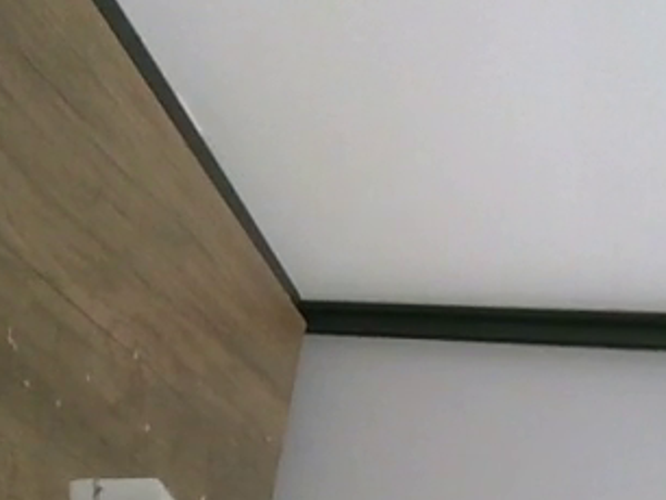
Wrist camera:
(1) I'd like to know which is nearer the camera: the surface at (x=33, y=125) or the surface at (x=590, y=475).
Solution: The surface at (x=33, y=125)
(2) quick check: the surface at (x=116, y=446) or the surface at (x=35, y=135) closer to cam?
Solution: The surface at (x=35, y=135)
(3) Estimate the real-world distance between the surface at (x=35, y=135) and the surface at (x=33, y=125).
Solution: About 0.6 centimetres
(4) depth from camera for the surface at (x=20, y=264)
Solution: About 44.3 centimetres
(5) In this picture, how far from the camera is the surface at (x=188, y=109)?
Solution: About 65.9 centimetres
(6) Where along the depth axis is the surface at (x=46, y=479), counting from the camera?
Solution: About 46.1 centimetres
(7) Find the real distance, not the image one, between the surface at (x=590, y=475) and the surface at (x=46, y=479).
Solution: About 52.6 centimetres
